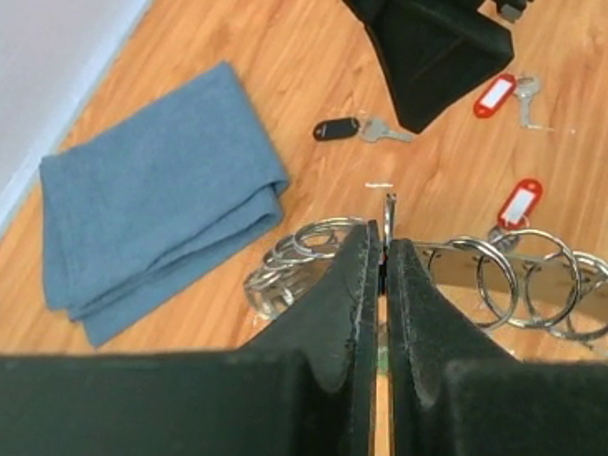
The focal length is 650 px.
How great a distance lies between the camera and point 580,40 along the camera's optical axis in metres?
0.539

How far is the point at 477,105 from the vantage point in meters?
0.558

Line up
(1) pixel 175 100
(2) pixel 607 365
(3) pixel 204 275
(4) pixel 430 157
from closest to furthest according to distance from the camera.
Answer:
1. (2) pixel 607 365
2. (4) pixel 430 157
3. (3) pixel 204 275
4. (1) pixel 175 100

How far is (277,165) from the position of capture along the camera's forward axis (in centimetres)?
60.9

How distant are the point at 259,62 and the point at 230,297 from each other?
26.2cm

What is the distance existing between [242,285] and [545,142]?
0.289 meters

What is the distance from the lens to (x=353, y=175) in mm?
588

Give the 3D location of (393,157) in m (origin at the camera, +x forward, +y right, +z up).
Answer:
(0.576, 0.081, 0.064)

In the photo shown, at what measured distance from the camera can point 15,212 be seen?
76.9cm

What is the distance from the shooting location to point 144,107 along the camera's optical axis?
715 millimetres

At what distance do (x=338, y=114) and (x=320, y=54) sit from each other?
8.4cm

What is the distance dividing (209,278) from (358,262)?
50.2 cm

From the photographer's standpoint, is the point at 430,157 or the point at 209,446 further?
the point at 430,157

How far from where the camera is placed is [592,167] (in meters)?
0.490

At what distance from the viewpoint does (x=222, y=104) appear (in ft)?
2.199

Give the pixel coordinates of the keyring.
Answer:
(577, 292)

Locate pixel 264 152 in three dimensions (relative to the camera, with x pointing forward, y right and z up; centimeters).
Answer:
(61.9, -3.7, 7.2)

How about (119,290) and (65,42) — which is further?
(65,42)
